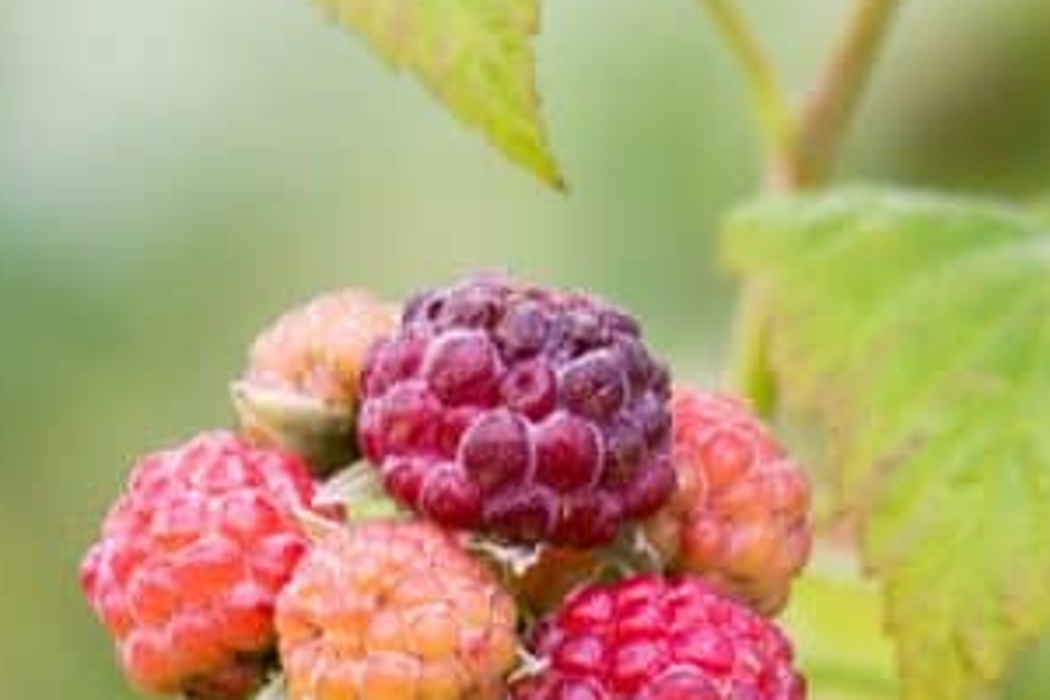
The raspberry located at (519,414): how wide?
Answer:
around 0.014 metres
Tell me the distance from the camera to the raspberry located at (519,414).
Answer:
around 0.222 metres
